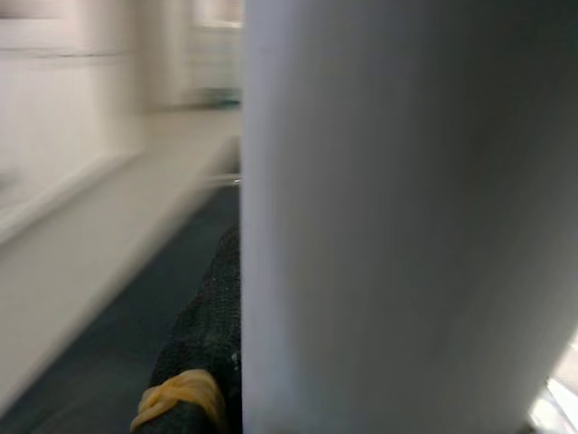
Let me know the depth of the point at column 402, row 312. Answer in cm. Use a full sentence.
The distance between the lens and the point at column 402, row 312 is 5.5 cm.
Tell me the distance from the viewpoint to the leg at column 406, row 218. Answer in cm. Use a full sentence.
Looking through the camera, the leg at column 406, row 218 is about 4.9 cm away.
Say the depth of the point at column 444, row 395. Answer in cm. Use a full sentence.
Measured from the camera, the point at column 444, row 395 is 6.2 cm away.
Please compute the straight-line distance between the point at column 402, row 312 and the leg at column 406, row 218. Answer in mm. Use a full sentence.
The estimated distance from the leg at column 406, row 218 to the point at column 402, row 312 is 16 mm.
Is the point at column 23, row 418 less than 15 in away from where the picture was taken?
Yes
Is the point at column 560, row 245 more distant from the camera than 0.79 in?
Yes
